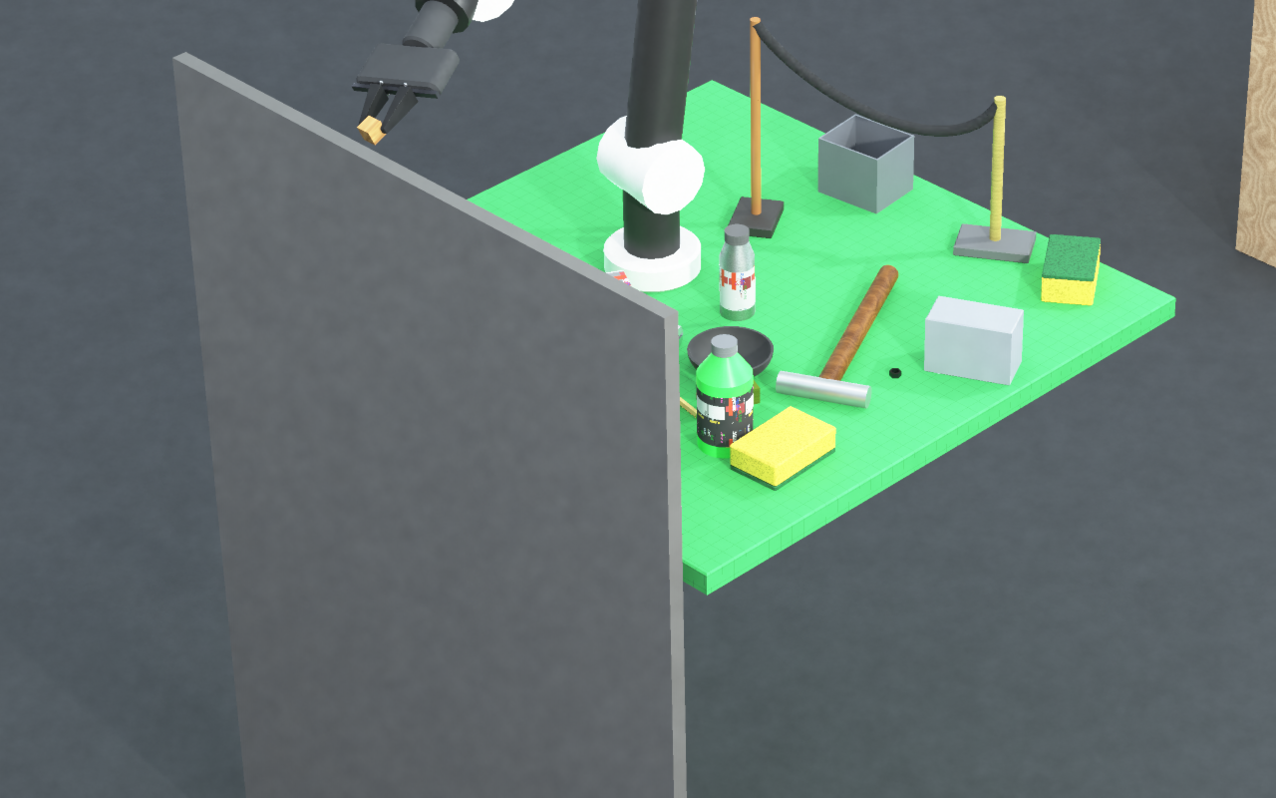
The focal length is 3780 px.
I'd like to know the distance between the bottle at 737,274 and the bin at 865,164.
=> ~1.0 ft
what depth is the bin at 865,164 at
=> ~15.7 ft
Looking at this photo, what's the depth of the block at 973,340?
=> ~14.6 ft
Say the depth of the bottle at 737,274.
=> ~15.0 ft
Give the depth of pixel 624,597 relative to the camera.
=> ~13.7 ft
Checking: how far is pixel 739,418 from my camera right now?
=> ~14.2 ft
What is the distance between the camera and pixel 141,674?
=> ~17.8 ft
